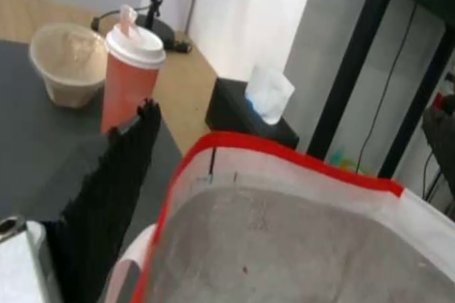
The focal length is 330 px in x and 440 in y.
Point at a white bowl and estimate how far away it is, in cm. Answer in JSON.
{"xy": [68, 54], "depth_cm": 69.6}
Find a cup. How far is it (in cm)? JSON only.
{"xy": [135, 54], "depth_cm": 47.7}
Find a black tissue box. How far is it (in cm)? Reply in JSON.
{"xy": [231, 113], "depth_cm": 75.1}
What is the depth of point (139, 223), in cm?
51.1
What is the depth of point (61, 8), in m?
0.949
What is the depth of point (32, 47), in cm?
60.7
